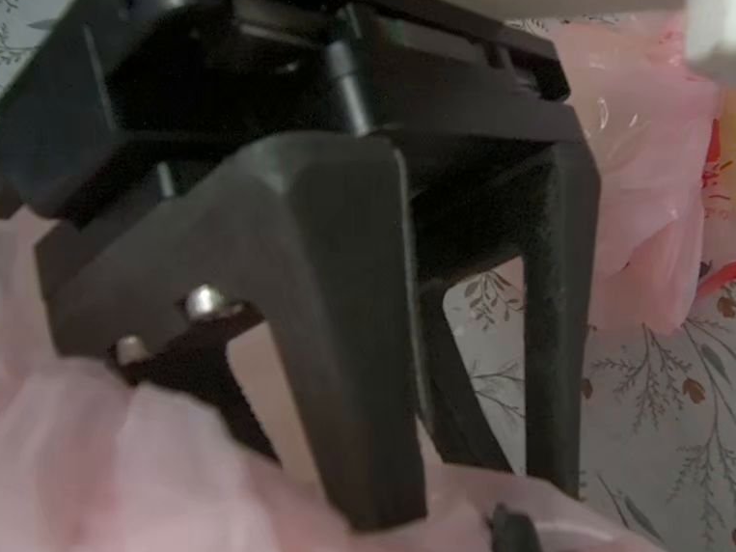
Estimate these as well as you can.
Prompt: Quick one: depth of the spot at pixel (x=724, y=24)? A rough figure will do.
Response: The spot at pixel (x=724, y=24) sits about 6 cm away.

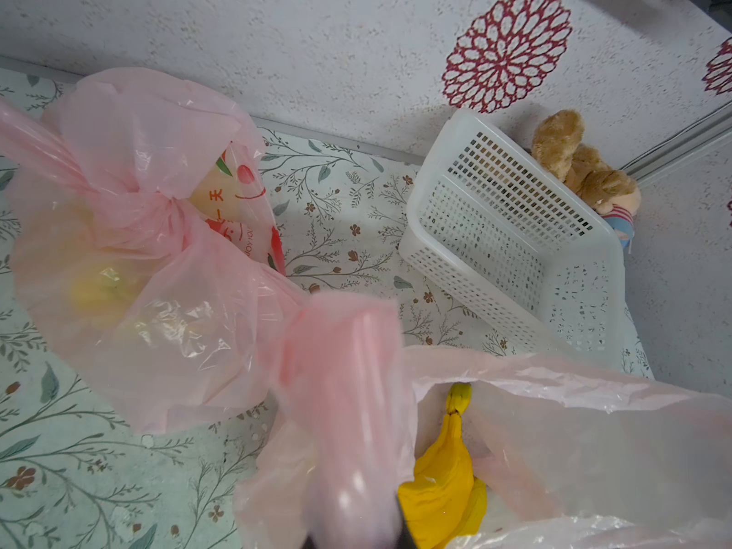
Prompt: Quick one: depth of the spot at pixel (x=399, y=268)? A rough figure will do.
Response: The spot at pixel (x=399, y=268) sits about 45 cm away.

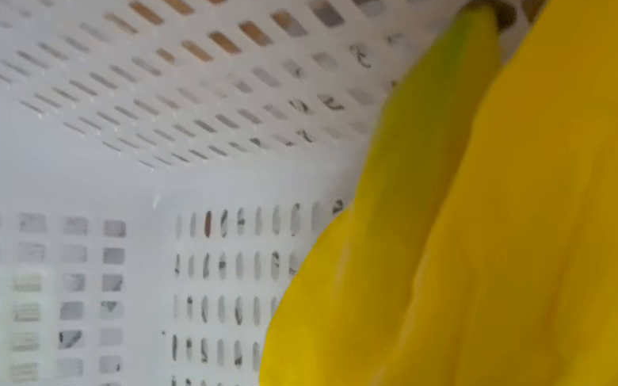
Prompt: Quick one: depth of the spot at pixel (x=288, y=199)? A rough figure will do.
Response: The spot at pixel (x=288, y=199) sits about 20 cm away.

